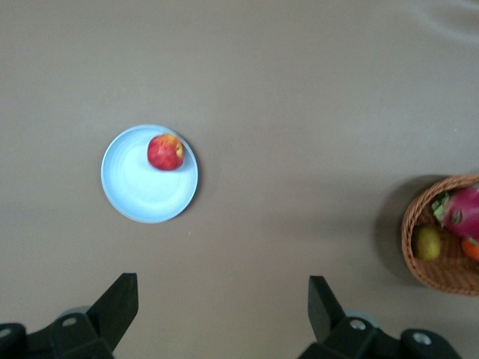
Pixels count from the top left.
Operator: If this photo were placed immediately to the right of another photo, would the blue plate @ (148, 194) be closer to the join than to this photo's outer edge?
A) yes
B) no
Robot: A
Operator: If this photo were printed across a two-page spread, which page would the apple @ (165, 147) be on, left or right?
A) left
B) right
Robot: A
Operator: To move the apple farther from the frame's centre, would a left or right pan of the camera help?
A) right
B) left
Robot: A
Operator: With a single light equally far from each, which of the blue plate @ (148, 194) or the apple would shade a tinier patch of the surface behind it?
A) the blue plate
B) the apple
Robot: B
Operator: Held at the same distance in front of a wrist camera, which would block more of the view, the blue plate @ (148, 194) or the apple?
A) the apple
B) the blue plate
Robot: B
